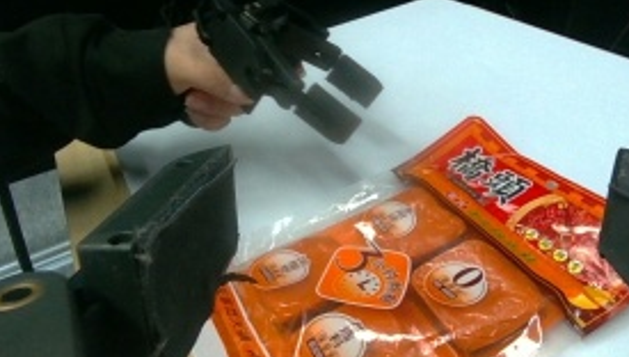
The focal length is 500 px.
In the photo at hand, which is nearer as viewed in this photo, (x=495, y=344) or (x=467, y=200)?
(x=495, y=344)

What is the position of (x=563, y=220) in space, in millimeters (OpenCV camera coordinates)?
(162, 28, 309)

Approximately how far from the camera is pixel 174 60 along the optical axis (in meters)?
0.364

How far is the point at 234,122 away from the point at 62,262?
3.362 ft

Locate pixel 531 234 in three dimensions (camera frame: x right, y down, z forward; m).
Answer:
(0.139, 0.036, 0.307)

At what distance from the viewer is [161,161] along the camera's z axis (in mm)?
475

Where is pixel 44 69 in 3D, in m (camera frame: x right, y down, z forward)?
(-0.188, -0.077, 0.367)

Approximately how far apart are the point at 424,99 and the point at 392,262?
0.763 ft

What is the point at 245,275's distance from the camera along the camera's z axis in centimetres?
32.8

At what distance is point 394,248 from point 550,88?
0.275 m

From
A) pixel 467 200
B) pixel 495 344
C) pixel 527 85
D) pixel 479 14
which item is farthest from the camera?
pixel 479 14

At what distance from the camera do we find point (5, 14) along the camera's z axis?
3.421 ft

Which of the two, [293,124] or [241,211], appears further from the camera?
[293,124]

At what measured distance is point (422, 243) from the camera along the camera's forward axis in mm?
315

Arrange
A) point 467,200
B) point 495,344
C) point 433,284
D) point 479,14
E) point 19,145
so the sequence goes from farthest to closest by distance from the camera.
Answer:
point 479,14 > point 19,145 > point 467,200 > point 433,284 > point 495,344

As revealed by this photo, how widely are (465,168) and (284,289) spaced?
0.166 m

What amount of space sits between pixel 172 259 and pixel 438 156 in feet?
1.100

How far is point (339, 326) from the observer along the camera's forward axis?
0.912ft

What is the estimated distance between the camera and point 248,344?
0.932ft

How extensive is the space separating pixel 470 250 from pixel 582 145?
170 mm

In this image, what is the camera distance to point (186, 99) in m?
0.377

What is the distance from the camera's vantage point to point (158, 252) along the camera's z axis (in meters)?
0.072

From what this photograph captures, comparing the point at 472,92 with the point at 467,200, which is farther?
the point at 472,92
